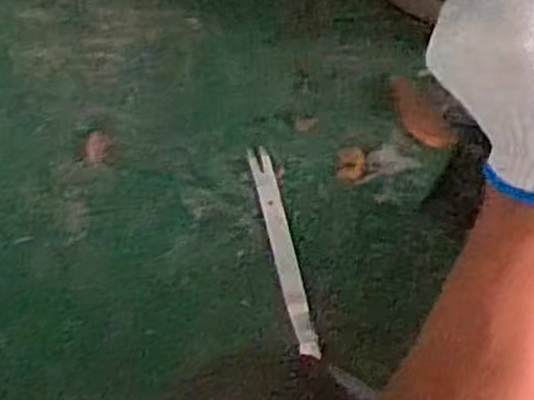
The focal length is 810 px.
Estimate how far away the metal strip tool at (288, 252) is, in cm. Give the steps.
Edge pixels: (256, 147), (310, 356)
Actual span across the view ~ 22.8 cm
Span in the image = sqrt((310 - 256)**2 + (356 - 147)**2) = 216 px
Distance = focal length * actual span / span in the image = 810 * 22.8 / 216 = 85.5 cm
